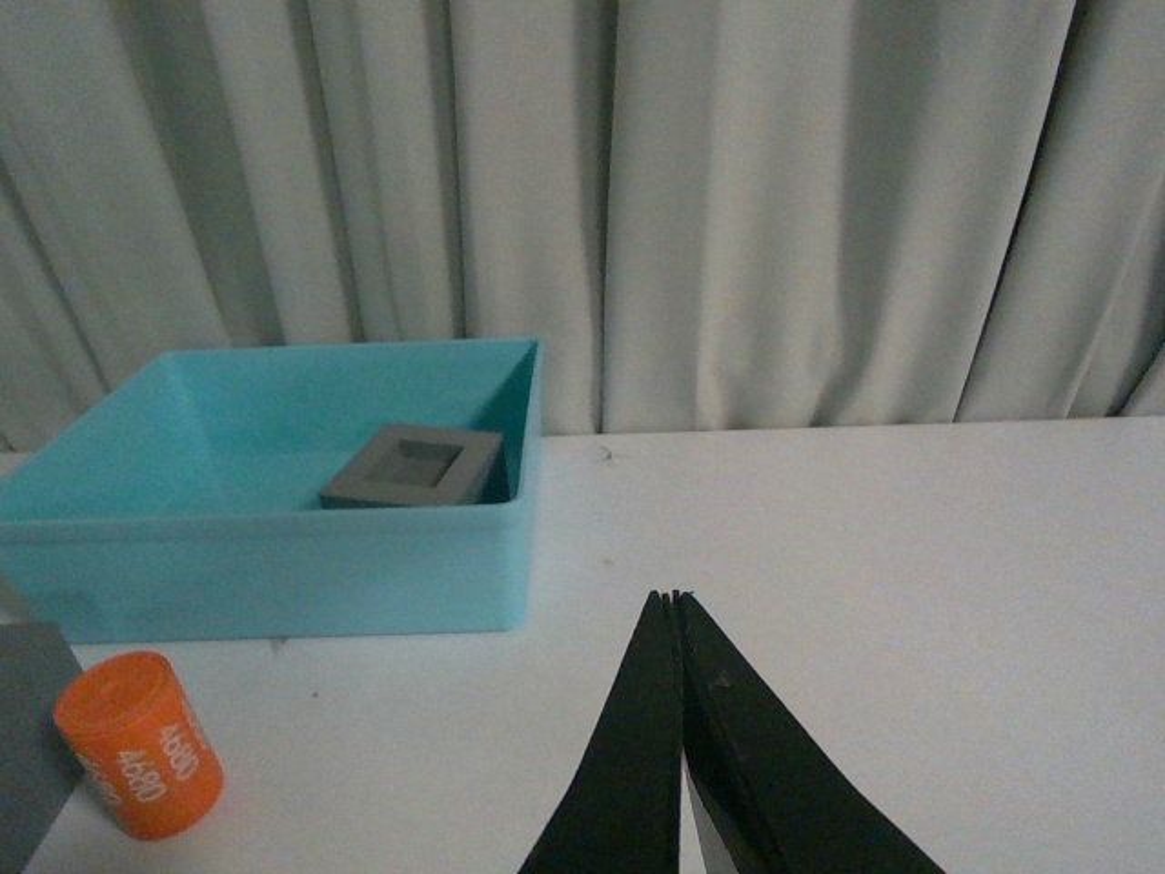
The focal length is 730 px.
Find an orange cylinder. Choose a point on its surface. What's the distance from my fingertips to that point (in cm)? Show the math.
Where the fingertips would meet: at (640, 608), depth ≈ 10.0 cm
Orange cylinder: at (128, 720), depth ≈ 30.6 cm
Forward = object depth - fingertip depth = 30.6 - 10.0 = 20.6 cm
Right of the fingertips ≈ -20.2 cm
Down from the fingertips ≈ 9.5 cm
Total distance = √(forward² + right² + down²) = √(20.6² + (-20.2)² + 9.5²) = 30.4 cm
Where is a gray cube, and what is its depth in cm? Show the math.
Pixel: (410, 465)
Edge pixels: (344, 466), (494, 466)
Span in pixels = 494 - 344 = 150 px
Physical span ≈ 9.6 cm
Depth = focal length · physical span / span in pixels = 730 · 9.6 / 150 = 46.7 cm
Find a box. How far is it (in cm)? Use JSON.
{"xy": [192, 487], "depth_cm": 60.2}
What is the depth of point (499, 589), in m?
0.430
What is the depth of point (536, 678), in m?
0.426
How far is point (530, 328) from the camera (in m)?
0.598
